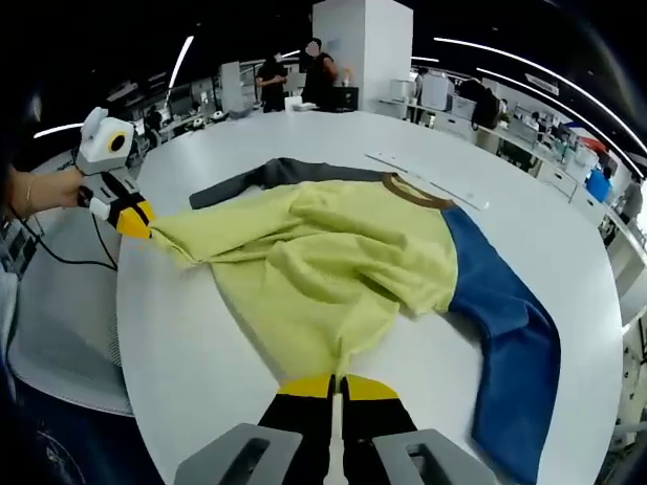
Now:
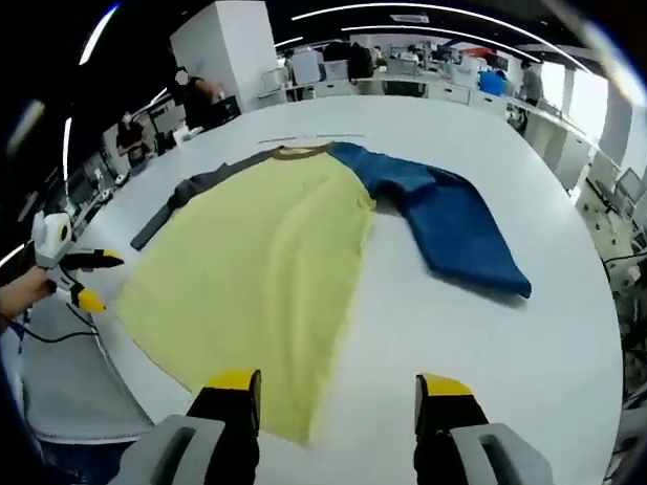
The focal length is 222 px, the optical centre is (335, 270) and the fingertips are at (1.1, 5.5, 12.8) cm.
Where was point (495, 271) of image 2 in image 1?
[517, 459]
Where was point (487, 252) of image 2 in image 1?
[522, 435]
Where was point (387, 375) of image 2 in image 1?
out of view
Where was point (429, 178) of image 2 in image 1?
[522, 319]
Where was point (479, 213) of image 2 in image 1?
[547, 382]
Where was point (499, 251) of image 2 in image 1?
[533, 439]
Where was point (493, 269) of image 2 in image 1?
[517, 458]
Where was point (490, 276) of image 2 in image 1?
[510, 464]
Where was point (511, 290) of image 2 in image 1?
[515, 483]
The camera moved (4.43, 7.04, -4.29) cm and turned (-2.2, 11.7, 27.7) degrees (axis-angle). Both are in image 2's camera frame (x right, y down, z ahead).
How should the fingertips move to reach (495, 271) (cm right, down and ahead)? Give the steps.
Same point in image 1: (517, 459)
Lens distortion: too large to triangulate
Estimated depth ≈ 16.5 cm
Right of the camera ≈ 14.7 cm
Down from the camera ≈ 0.1 cm
From the fingertips = (right, down, depth) - fingertips = (14.7, 0.1, 16.5) - (1.1, 5.5, 12.8) = (13.6, -5.4, 3.7) cm
Between the fingers? no
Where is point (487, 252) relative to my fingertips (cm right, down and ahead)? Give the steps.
Same point in image 1: (522, 435)
Lens distortion: too large to triangulate
Estimated depth ≈ 18.3 cm
Right of the camera ≈ 15.1 cm
Down from the camera ≈ -1.8 cm
From the fingertips = (right, down, depth) - fingertips = (15.1, -1.8, 18.3) - (1.1, 5.5, 12.8) = (14.0, -7.3, 5.5) cm
Between the fingers? no
